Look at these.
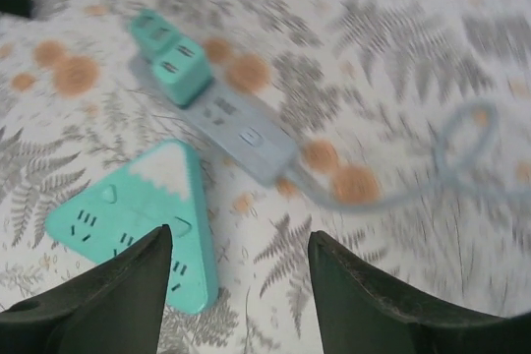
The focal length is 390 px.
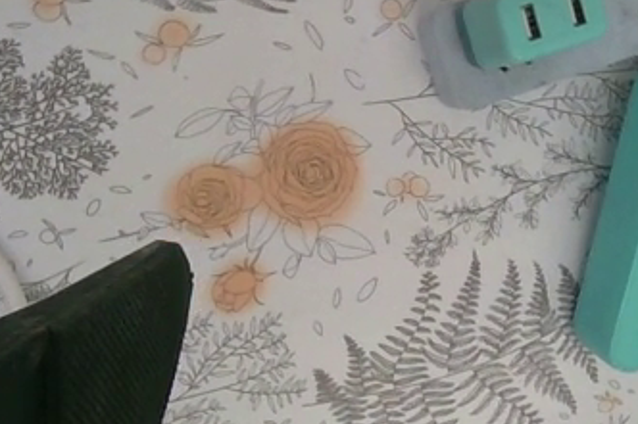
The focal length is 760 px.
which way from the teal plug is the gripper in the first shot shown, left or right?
right
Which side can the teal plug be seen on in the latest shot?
right
